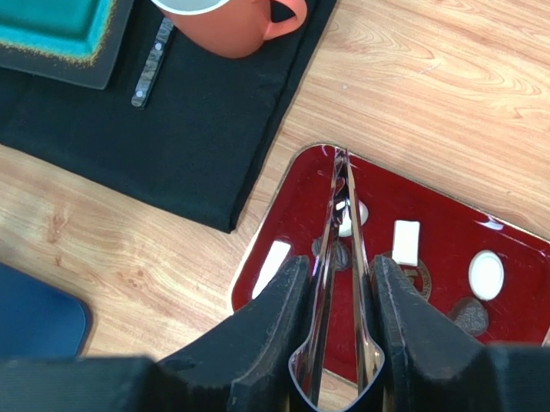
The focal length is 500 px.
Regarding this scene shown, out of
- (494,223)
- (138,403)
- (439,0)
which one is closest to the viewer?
(138,403)

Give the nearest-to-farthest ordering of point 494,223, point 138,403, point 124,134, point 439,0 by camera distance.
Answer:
point 138,403, point 494,223, point 439,0, point 124,134

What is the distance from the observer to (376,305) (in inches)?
4.44

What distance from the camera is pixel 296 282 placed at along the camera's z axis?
119mm

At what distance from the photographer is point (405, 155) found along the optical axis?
1.339ft

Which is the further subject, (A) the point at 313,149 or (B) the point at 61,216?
(B) the point at 61,216

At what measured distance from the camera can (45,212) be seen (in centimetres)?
47.4

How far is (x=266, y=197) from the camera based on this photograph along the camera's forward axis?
1.410 feet

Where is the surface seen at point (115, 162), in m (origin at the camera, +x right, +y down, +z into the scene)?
(-0.137, -0.038, 0.453)

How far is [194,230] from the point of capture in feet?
1.448

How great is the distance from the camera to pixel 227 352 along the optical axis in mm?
79

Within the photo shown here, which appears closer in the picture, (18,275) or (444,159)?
(444,159)

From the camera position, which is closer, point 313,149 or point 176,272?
point 313,149

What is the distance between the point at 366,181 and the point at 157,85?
0.205m

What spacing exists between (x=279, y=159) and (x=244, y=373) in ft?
1.207

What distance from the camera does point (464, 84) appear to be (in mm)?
404

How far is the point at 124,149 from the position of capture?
17.86 inches

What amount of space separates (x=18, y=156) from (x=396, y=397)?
0.487 meters

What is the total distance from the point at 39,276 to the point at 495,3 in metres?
0.467

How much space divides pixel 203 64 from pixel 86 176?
14.2cm

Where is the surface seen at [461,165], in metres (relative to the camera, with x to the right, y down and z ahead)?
(0.155, -0.034, 0.397)

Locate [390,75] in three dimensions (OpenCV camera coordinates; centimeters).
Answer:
(10.0, -11.3, 41.9)
